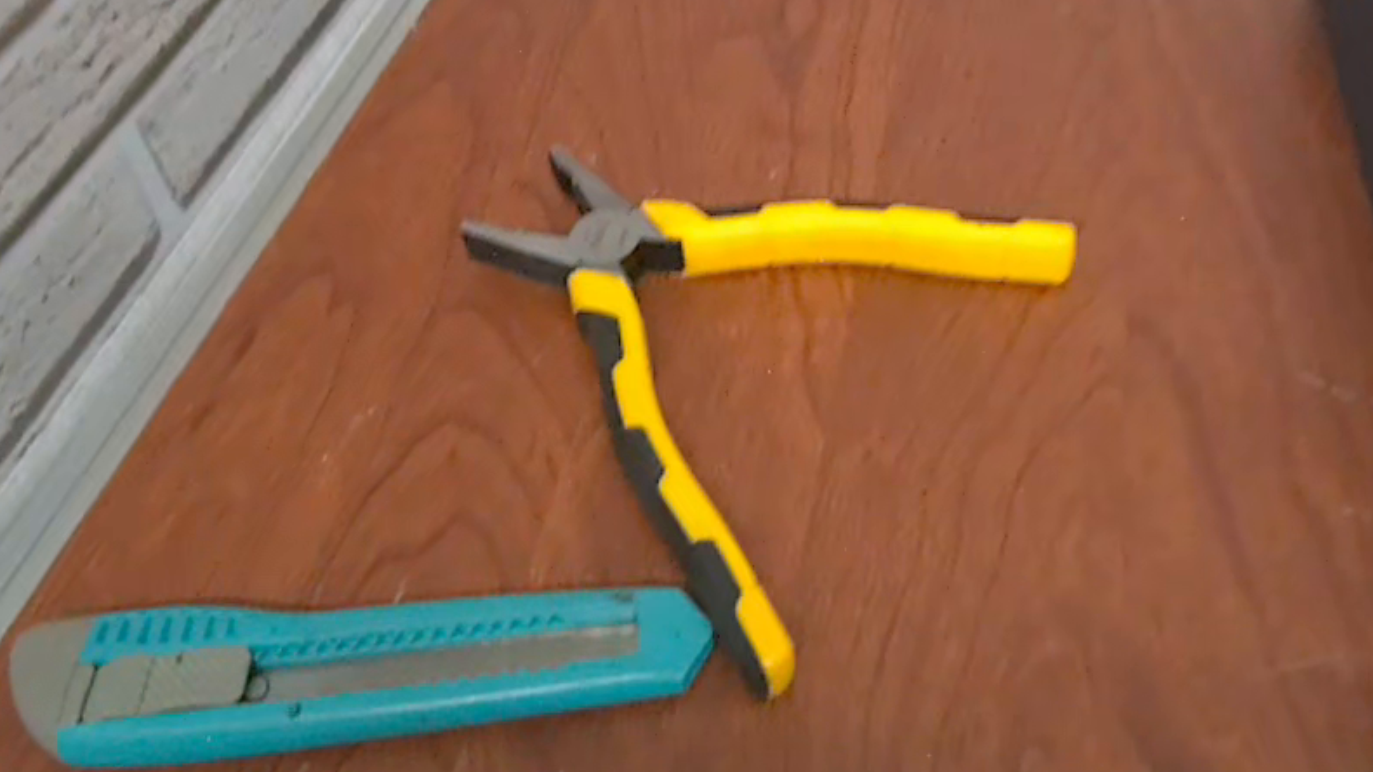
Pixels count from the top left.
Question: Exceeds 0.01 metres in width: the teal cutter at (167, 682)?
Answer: Yes.

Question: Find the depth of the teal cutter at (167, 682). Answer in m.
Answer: Maybe 0.261 metres.

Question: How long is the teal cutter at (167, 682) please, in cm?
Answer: I'd say 15.7 centimetres.

